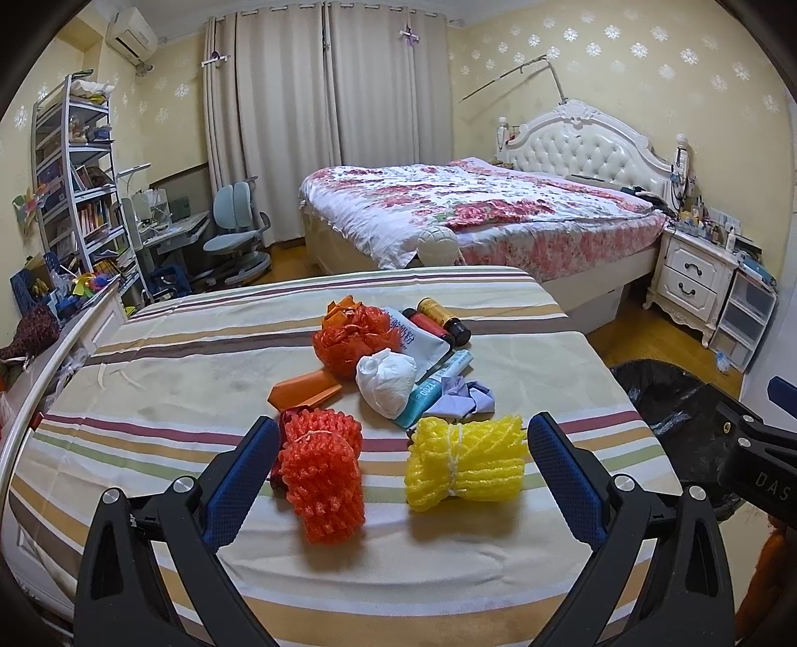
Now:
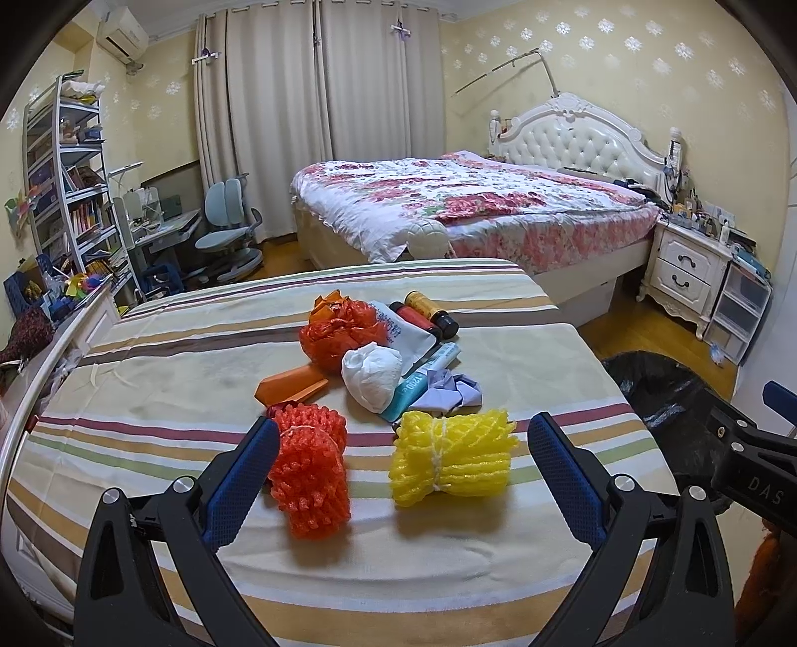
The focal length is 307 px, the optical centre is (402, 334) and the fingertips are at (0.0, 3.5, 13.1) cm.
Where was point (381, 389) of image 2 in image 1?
[395, 395]
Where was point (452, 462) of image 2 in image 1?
[468, 467]
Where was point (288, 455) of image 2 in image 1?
[305, 460]
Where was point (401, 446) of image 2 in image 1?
[417, 452]
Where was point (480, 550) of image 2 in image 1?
[493, 554]
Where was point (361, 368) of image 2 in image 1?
[376, 374]
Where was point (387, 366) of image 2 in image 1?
[402, 372]
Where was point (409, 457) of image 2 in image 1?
[425, 462]
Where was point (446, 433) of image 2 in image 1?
[462, 439]
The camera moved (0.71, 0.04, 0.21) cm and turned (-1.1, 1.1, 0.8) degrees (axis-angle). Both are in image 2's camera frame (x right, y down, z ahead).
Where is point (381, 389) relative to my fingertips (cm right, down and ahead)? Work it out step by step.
Same point in image 1: (395, 395)
Lens distortion: small
With the camera's turn undone = (395, 395) rotated by (1.1, -1.1, -0.8) degrees = (390, 389)
Parallax in x = 390 − 381 = 9 px, too small to triangulate
Depth ≈ 22.2 cm
Right of the camera = (x − centre x) × depth ÷ focal length = (381 − 402) × 22.2 ÷ 307 = -1.5 cm
Down from the camera = (y − centre y) × depth ÷ focal length = (389 − 334) × 22.2 ÷ 307 = 4.0 cm
Offset = (right, down, depth) − fingertips = (-1.5, 4.0, 22.2) − (0.0, 3.5, 13.1) = (-1.5, 0.5, 9.1) cm
Would closing now pinch that exact spot? no
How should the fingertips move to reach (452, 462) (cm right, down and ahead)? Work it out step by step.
Same point in image 1: (468, 467)
Lens distortion: too large to triangulate
Depth ≈ 15.2 cm
Right of the camera ≈ 2.7 cm
Down from the camera ≈ 6.8 cm
Offset = (right, down, depth) − fingertips = (2.7, 6.8, 15.2) − (0.0, 3.5, 13.1) = (2.7, 3.3, 2.1) cm
Would closing now pinch that exact spot? no
